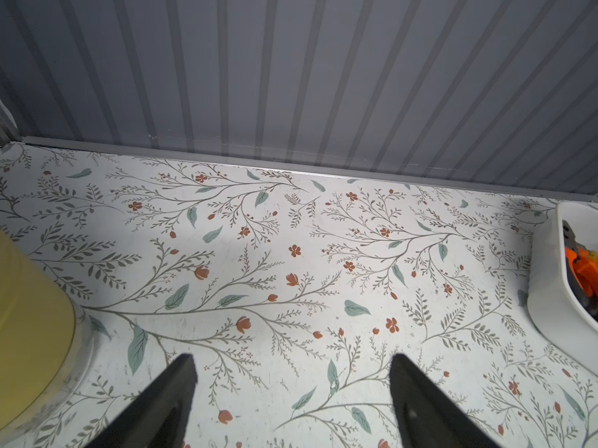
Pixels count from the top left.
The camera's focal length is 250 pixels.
the smooth yellow cup offset from gripper (L/R) (inches): left: 5.9
